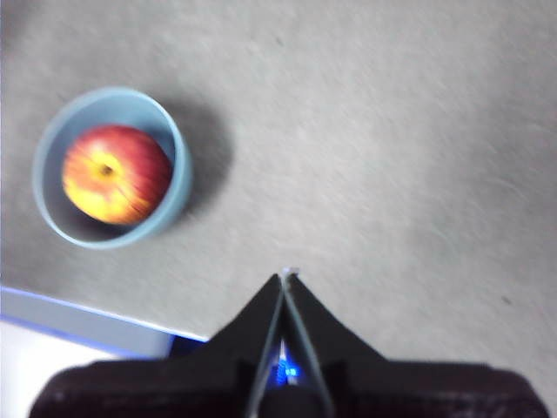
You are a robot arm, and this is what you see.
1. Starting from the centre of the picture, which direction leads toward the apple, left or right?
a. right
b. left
b
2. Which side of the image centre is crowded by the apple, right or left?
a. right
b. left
b
